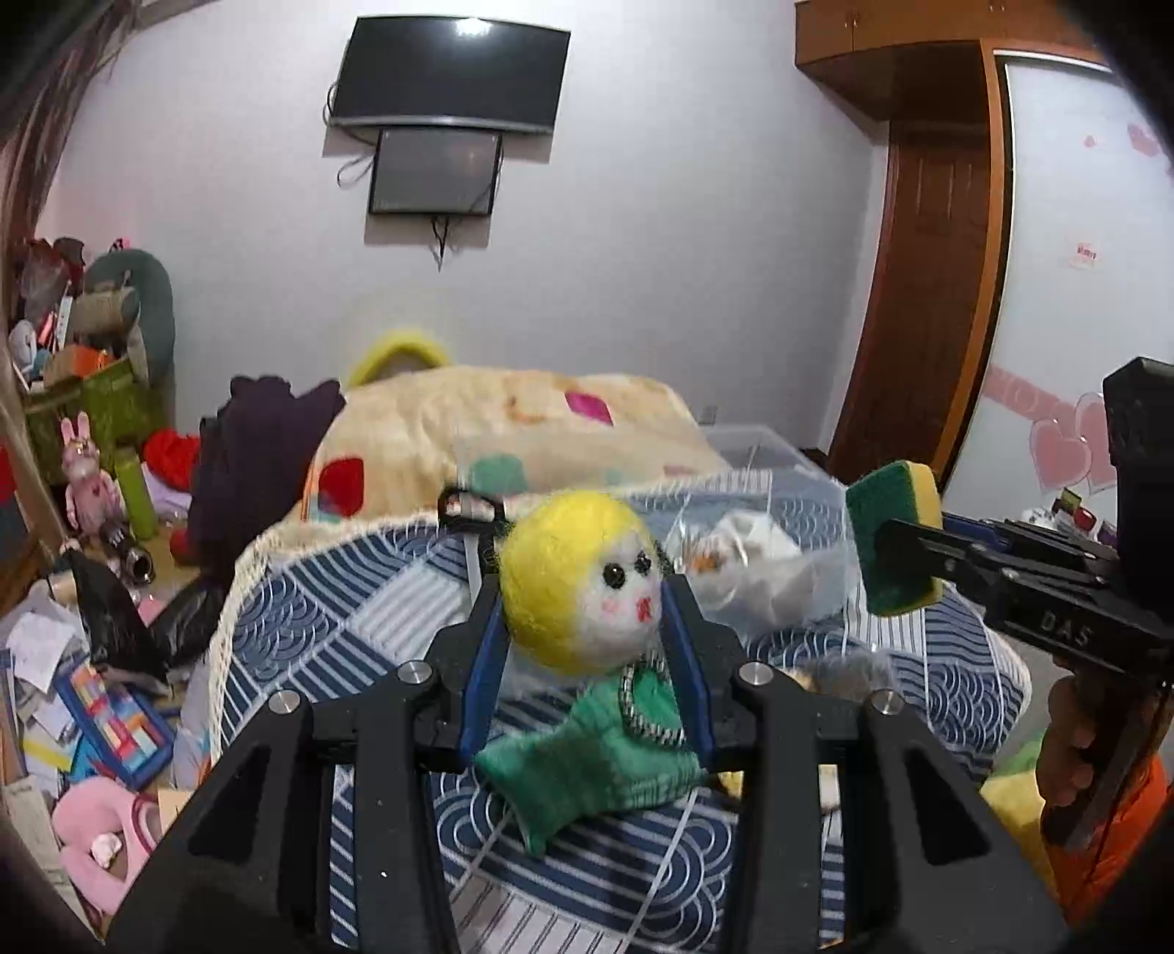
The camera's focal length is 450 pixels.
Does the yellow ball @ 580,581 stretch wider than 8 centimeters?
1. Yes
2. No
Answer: 2
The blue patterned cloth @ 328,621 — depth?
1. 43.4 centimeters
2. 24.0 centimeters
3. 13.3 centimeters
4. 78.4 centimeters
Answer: 2
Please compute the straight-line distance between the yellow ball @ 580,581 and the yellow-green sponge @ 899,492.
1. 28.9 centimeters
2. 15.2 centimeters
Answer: 2
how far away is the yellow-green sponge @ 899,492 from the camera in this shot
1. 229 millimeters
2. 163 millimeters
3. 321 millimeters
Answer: 2
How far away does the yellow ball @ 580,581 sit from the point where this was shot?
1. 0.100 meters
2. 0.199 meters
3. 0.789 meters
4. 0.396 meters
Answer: 1
